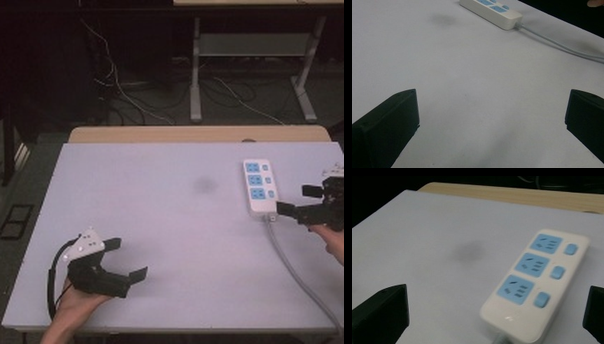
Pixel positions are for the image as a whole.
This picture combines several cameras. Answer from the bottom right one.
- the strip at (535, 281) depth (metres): 0.211
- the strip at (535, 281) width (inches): 2.8
